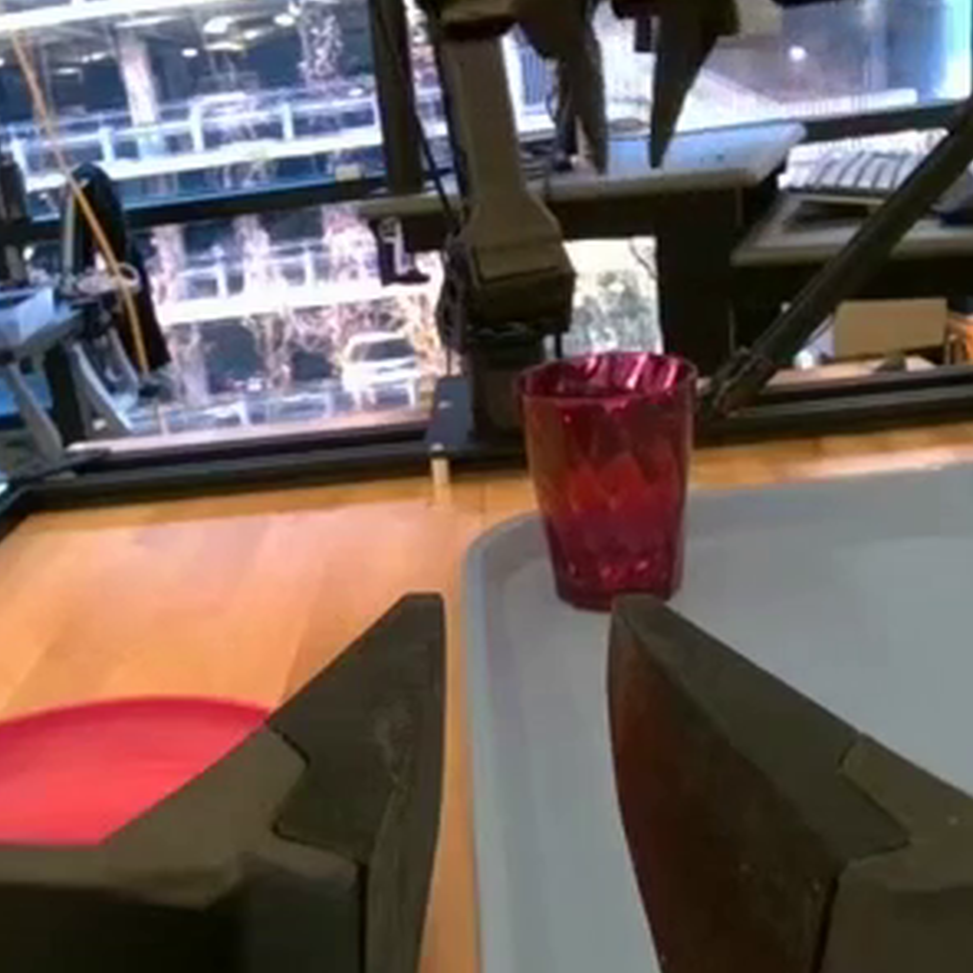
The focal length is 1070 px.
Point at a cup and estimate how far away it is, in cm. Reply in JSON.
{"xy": [629, 547], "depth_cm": 52.9}
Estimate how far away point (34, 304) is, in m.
1.99
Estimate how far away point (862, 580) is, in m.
0.54
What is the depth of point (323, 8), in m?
2.96
